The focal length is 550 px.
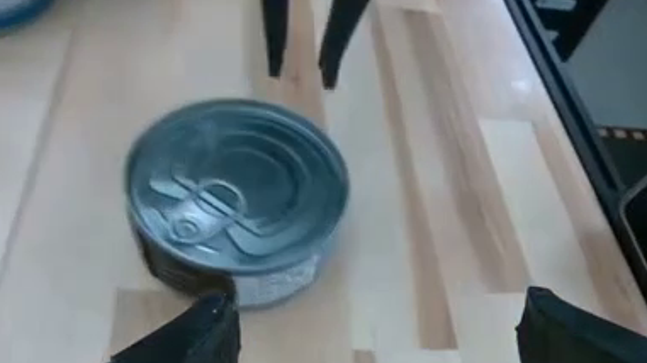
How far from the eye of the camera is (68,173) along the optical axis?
0.787 feet

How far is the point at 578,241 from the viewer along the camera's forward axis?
0.267 meters

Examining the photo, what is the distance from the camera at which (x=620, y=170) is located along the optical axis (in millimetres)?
306

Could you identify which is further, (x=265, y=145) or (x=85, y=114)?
(x=85, y=114)

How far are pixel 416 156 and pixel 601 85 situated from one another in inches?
75.33

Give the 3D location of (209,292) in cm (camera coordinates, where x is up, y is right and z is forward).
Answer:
(-4.1, -4.2, 20.0)

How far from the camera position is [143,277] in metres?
0.214

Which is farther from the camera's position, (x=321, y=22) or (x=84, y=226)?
(x=321, y=22)

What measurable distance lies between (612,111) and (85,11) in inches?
74.35

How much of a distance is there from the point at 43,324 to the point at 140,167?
6.7 cm

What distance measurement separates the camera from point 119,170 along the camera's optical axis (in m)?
0.246

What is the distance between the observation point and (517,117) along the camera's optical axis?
32.0 centimetres

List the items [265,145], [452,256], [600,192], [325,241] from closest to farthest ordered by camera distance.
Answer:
1. [325,241]
2. [265,145]
3. [452,256]
4. [600,192]

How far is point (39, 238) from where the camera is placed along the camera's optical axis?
8.56 inches

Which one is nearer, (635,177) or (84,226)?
(84,226)

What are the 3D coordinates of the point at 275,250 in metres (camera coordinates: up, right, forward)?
(-0.024, -0.016, 0.189)

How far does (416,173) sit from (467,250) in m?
0.048

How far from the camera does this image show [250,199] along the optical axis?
202mm

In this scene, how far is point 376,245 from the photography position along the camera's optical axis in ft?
0.800

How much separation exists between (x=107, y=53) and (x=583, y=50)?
2104mm

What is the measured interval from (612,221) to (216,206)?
0.202m

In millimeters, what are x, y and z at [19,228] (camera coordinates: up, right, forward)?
(-19, -122, 218)

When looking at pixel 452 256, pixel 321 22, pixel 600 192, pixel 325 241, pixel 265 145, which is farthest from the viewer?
pixel 321 22
